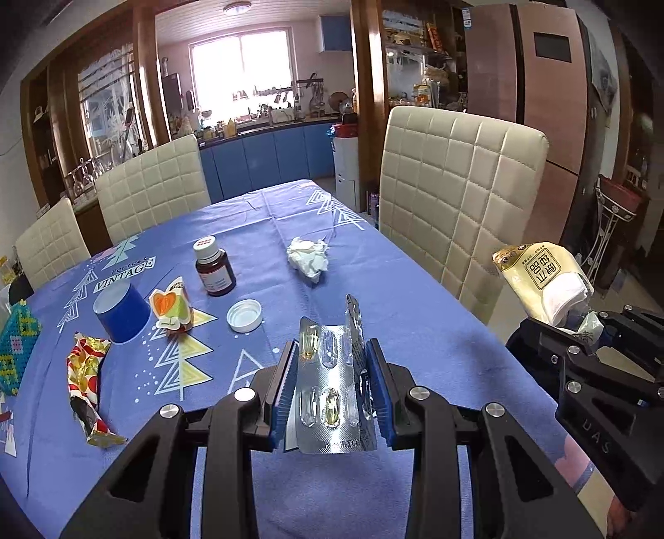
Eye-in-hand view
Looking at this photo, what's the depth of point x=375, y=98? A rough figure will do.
Around 1.5 meters.
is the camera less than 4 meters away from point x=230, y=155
Yes.
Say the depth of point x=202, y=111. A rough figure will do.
Around 2.4 meters.
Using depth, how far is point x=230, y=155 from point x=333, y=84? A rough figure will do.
Around 1.8 meters.
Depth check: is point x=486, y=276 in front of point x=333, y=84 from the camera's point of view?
Yes.
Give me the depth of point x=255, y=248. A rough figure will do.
Around 0.4 meters.
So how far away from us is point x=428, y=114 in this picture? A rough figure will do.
Around 0.4 meters.
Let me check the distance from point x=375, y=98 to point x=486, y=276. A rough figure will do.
Around 1.7 meters.
